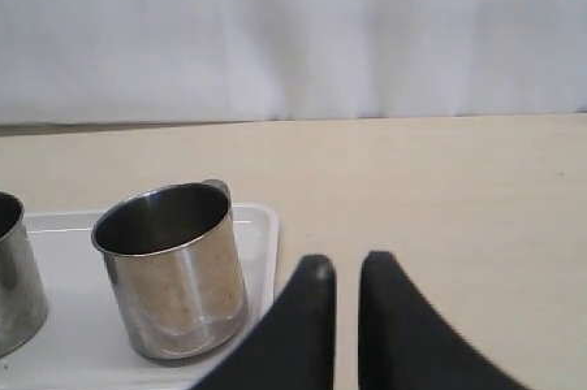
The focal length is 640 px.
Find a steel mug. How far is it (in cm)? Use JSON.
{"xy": [194, 273], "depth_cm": 36.4}
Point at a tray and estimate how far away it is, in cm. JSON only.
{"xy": [80, 358], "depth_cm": 40.1}
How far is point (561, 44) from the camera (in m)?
0.672
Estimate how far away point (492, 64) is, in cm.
68.1
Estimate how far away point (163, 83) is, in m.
0.695
